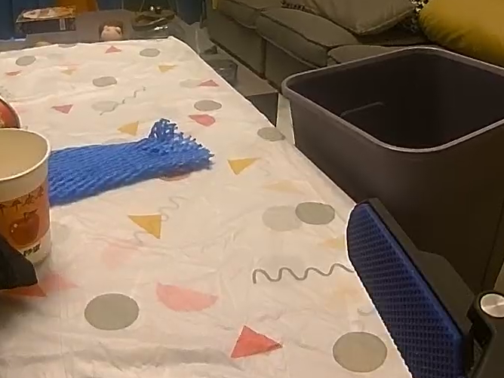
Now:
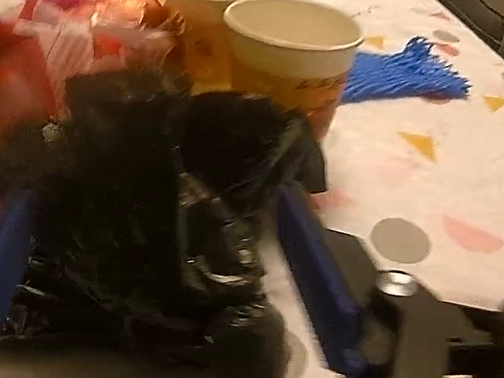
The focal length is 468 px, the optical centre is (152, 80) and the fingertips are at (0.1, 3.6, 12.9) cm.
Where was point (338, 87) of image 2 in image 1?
[35, 200]
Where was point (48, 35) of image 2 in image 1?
out of view
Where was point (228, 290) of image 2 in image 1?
out of view
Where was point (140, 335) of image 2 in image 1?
out of view
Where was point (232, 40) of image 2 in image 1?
out of view
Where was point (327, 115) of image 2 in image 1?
[35, 222]
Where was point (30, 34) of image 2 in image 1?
out of view
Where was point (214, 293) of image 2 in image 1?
out of view
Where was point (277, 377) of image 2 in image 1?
out of view
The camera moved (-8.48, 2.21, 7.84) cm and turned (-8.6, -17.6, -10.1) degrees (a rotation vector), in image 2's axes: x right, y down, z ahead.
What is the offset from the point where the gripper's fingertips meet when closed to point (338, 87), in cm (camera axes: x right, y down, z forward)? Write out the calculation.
Match in image 1: (35, 200)
Lens distortion: too large to triangulate
Depth ≈ 21.7 cm
Right of the camera ≈ 9.1 cm
Down from the camera ≈ 0.3 cm
Offset = (right, down, depth) - fingertips = (9.1, 0.3, 21.7) - (0.1, 3.6, 12.9) = (9.0, -3.3, 8.8) cm
Between the fingers? no
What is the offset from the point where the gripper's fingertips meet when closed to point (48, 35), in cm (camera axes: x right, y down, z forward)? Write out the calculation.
Match in image 1: out of view, so can't triangulate
Depth ≈ 19.1 cm
Right of the camera = (x - centre x) × depth / focal length = (48 - 152) × 19.1 / 468 = -4.2 cm
Down from the camera = (y - centre y) × depth / focal length = (35 - 80) × 19.1 / 468 = -1.8 cm
Offset = (right, down, depth) - fingertips = (-4.2, -1.8, 19.1) - (0.1, 3.6, 12.9) = (-4.3, -5.4, 6.2) cm
Between the fingers? no
